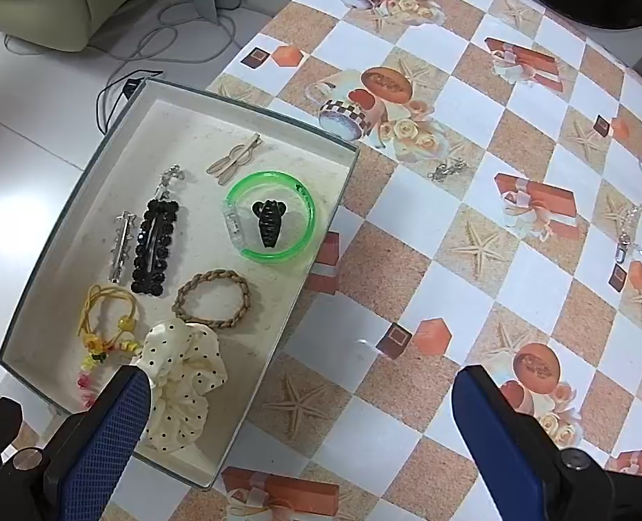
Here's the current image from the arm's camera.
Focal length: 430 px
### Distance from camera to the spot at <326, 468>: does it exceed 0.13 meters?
Yep

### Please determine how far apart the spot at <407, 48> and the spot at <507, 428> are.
Best guess: 0.414 meters.

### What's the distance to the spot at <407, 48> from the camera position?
About 0.404 meters.

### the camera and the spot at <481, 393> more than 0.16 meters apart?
Nope

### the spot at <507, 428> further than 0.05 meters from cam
Yep

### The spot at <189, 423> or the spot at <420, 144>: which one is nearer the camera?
The spot at <189, 423> is the nearer one.

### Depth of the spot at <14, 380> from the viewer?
About 0.298 meters.

